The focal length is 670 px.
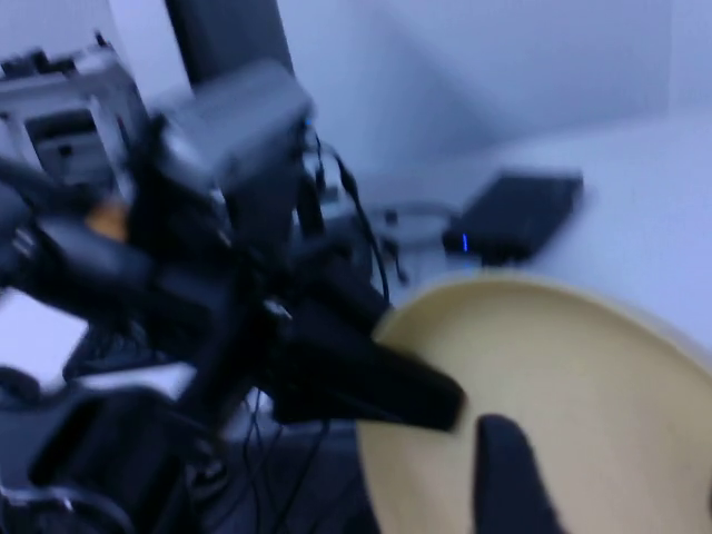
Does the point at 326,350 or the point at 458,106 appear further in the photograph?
the point at 458,106

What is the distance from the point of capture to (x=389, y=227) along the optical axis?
0.869m

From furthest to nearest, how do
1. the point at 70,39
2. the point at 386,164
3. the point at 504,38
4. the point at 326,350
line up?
the point at 70,39 → the point at 386,164 → the point at 504,38 → the point at 326,350

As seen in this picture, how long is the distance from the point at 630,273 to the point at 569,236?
9.5 centimetres

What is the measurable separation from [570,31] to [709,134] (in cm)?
23.0

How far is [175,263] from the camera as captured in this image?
0.273m

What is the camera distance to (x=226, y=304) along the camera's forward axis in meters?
0.261

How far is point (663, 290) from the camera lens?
0.649 metres

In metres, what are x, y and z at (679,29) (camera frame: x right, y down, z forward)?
(0.417, -0.324, 0.872)

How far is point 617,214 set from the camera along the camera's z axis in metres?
0.781

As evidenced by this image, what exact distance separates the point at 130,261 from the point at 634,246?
1.951 feet

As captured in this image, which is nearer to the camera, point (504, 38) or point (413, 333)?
point (413, 333)

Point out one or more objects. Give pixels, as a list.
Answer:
- plate (601, 378)

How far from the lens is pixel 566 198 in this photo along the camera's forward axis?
78.1 centimetres

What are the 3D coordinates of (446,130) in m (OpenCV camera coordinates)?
(0.136, -0.222, 0.993)

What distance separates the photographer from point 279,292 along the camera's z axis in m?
0.273

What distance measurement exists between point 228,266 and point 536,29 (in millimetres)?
765

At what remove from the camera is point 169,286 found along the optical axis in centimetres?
26.3
